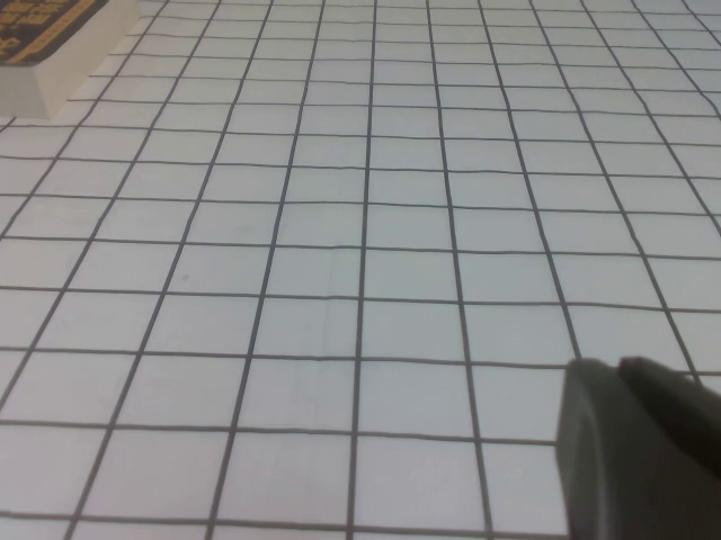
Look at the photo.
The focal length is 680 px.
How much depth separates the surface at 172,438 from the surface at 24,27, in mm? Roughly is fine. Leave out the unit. 223
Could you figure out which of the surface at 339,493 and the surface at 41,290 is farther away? surface at 41,290
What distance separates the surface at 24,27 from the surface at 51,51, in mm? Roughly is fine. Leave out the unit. 50
